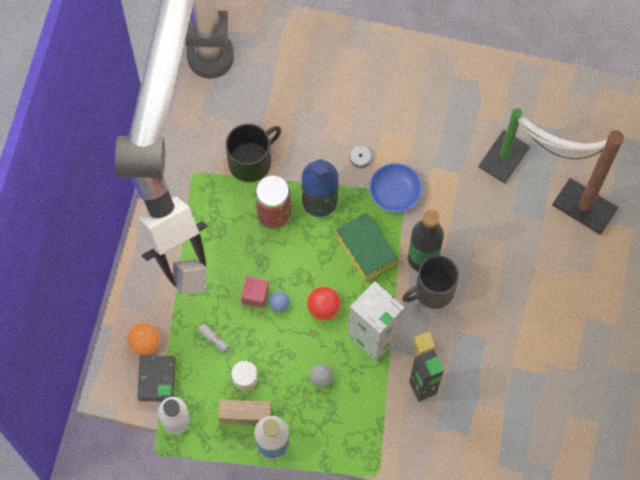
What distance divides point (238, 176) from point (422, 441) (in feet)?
2.050

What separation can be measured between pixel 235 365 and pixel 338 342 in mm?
203

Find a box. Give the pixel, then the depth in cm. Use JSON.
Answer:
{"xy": [426, 375], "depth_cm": 290.0}

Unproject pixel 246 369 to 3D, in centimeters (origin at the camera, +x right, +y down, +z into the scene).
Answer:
(-13.6, 24.0, 304.7)

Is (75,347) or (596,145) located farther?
(75,347)

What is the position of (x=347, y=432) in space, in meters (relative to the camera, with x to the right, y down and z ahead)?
(0.051, 0.357, 3.049)

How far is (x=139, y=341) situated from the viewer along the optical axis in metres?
3.048

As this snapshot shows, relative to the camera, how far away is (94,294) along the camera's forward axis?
394.9 centimetres

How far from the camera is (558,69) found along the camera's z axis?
329.3 cm

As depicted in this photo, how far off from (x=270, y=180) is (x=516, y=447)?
0.674 m

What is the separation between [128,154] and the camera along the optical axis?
2.773 meters

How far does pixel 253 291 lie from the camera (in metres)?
3.092

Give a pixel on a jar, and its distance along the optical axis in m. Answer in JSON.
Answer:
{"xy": [273, 202], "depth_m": 3.063}

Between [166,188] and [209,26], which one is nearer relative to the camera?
[166,188]

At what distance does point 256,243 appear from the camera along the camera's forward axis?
10.398 feet

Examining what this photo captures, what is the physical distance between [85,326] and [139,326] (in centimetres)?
89.6

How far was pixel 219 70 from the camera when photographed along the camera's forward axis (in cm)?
325.4

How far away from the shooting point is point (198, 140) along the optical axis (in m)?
3.239

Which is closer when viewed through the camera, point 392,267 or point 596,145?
point 596,145
